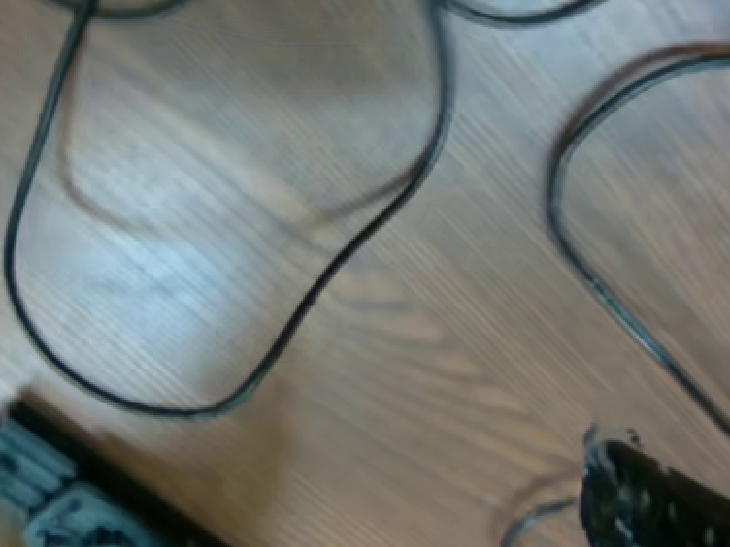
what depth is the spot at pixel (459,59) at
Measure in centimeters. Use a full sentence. In camera coordinates, the spot at pixel (459,59) has a depth of 24.7 centimeters.
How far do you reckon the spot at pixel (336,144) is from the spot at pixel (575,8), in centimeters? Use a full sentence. The segment joining the spot at pixel (336,144) and the spot at pixel (575,8) has a length of 10.2 centimeters.
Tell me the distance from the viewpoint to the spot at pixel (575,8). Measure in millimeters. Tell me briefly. The spot at pixel (575,8) sits 238 millimeters from the camera.
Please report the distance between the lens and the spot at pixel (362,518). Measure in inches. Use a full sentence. The camera sees the spot at pixel (362,518) at a depth of 15.2 inches.
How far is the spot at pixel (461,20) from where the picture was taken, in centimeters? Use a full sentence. From where the picture was taken, the spot at pixel (461,20) is about 23.9 centimeters away.
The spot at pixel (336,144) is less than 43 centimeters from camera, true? Yes
